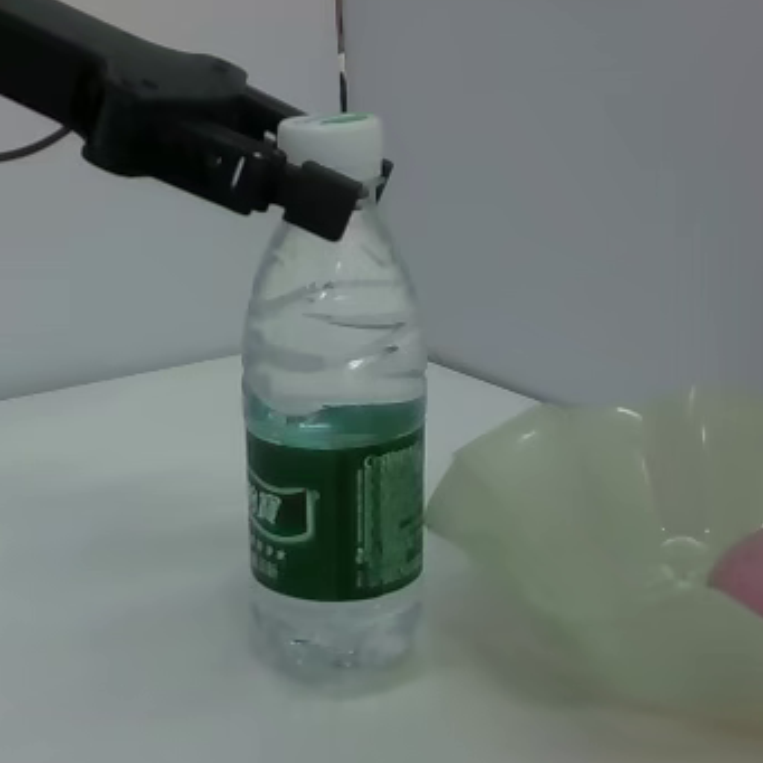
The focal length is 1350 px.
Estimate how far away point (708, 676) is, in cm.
40.3
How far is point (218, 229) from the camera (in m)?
0.881
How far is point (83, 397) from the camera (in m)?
0.838
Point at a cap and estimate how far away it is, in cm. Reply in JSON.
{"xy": [343, 142], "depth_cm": 40.8}
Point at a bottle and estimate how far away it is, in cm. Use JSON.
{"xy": [334, 352], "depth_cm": 42.0}
